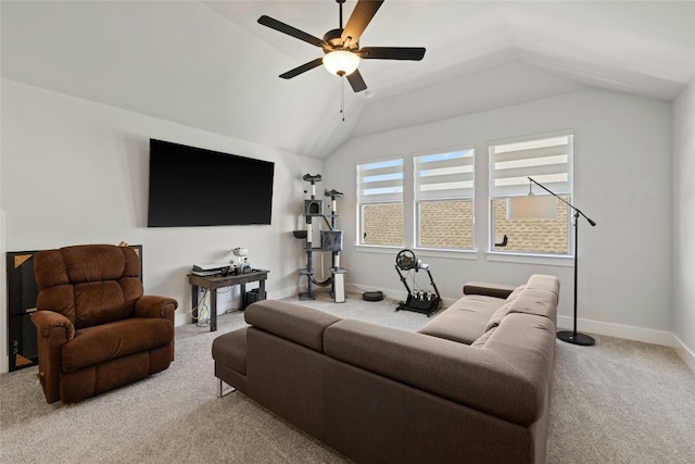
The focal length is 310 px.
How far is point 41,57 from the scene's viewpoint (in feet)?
8.84

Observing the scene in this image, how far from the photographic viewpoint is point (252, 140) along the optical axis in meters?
4.75

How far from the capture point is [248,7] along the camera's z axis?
2.81 meters

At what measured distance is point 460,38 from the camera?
10.4ft

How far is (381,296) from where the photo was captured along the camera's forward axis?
5.16m

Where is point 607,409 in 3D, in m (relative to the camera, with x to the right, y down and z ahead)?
(1.83, 1.25, 2.16)

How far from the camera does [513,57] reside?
142 inches

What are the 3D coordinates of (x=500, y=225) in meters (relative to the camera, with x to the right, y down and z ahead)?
(2.18, -0.09, 4.38)

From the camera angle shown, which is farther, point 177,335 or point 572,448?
point 177,335

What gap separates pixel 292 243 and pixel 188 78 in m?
2.95

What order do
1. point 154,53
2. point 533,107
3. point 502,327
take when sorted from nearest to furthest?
1. point 502,327
2. point 154,53
3. point 533,107

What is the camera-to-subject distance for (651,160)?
3312mm

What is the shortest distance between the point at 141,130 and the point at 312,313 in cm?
332

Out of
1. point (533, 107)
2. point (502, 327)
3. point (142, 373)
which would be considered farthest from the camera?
point (533, 107)

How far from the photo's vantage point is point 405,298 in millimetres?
5117

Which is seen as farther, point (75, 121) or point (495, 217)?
point (495, 217)

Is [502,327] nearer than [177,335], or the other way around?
[502,327]

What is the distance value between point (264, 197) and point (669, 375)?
4.98 metres

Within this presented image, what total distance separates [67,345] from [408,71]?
14.3 ft

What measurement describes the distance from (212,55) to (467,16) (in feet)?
8.54

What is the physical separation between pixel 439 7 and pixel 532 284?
2.53 meters

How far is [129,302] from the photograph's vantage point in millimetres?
2826

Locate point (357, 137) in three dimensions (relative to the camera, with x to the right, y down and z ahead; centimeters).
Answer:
(19, -175, 568)
